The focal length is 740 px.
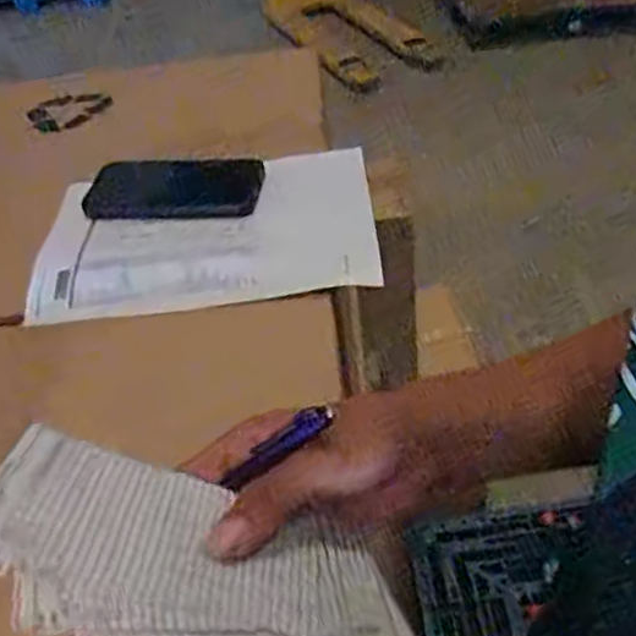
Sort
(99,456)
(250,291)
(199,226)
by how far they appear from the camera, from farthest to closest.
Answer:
(199,226)
(250,291)
(99,456)

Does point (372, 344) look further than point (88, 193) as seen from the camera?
No

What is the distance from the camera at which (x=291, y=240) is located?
64.1 centimetres

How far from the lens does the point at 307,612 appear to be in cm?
31.7

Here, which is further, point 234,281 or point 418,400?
point 234,281

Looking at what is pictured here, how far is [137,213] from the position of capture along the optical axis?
69.6 centimetres

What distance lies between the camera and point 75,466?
0.341 metres

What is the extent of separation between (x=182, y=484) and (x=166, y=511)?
0.021 m

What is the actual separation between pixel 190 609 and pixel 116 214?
475 mm

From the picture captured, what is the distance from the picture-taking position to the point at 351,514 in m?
0.363

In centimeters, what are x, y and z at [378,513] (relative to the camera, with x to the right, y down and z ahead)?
(3.0, 9.4, 36.4)

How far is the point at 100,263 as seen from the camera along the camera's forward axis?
2.101 feet

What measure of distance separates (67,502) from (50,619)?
0.201ft

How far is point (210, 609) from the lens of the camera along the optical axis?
30.1 cm

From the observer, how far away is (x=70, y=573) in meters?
0.290

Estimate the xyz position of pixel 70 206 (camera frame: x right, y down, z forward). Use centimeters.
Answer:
(-23.4, -10.6, 69.9)

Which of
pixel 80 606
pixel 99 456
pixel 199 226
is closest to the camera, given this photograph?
pixel 80 606

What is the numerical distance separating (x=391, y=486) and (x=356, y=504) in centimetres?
2.0

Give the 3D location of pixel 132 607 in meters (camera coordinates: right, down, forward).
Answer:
(-0.070, 0.108, 0.288)

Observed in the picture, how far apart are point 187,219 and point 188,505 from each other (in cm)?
38.5

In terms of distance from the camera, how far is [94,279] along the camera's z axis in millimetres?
625

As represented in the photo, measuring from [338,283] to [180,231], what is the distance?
6.65 inches

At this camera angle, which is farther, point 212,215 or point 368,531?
point 212,215
